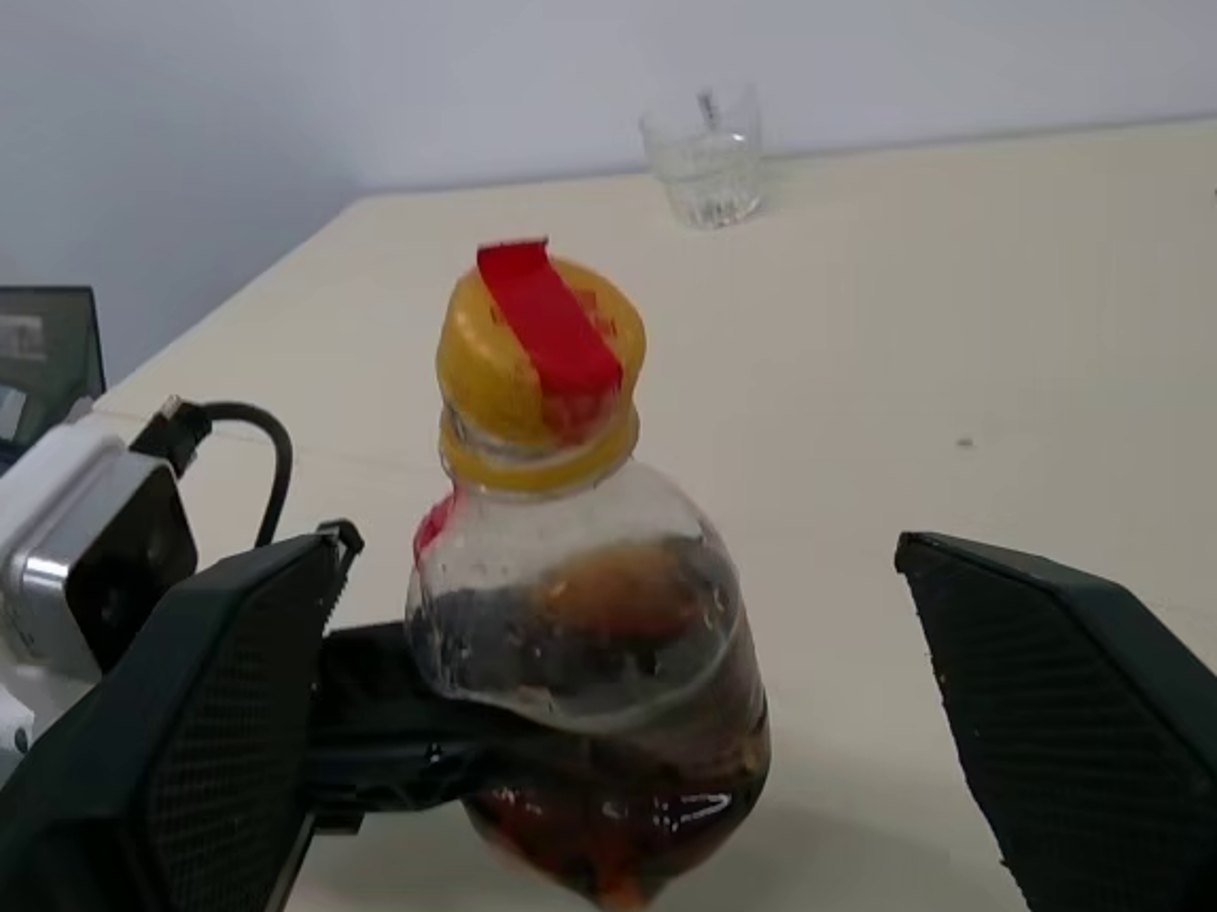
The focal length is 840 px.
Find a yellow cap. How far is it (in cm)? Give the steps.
Location: (541, 351)
Edges: (437, 366), (641, 366)
Size in the image = 641 - 437 = 204 px
Physical size ≈ 2.8 cm
Distance = focal length * physical size / size in the image = 840 * 2.8 / 204 = 11.5 cm
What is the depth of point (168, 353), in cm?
79.6
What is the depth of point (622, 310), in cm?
11.4
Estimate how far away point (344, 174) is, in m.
0.90
